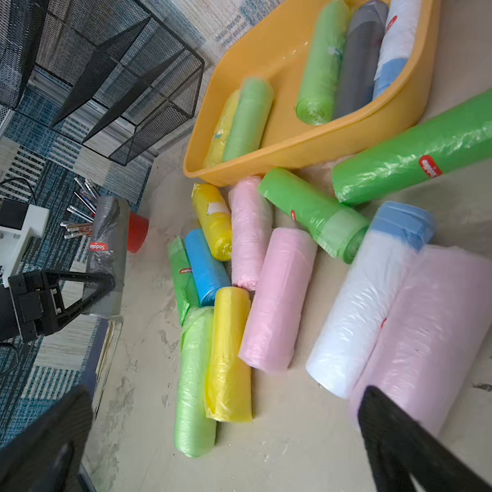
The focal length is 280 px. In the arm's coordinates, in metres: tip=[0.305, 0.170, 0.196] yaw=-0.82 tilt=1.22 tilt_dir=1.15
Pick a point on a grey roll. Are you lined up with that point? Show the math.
Grey roll: at (109, 239)
Spot straight below the gripper: (411, 422)
Offset right in the image ≈ -0.233 m
Offset up in the image ≈ 0.184 m
Image right, in the arm's axes = (cos(yaw), sin(yaw)) = (cos(-0.82), sin(-0.82)) = (0.682, -0.731)
Image up, in the arm's axes = (-sin(yaw), cos(yaw)) = (0.731, 0.682)
Move = offset right × image right + offset up × image up = -0.233 × (0.682, -0.731) + 0.184 × (0.731, 0.682) = (-0.024, 0.296) m
New position = tip + move = (0.305, 0.170) + (-0.024, 0.296) = (0.281, 0.466) m
Length of the move = √((-0.024)² + 0.296²) = 0.297 m
Lined up (within 0.02 m)? 0.297 ≥ 0.02, so no
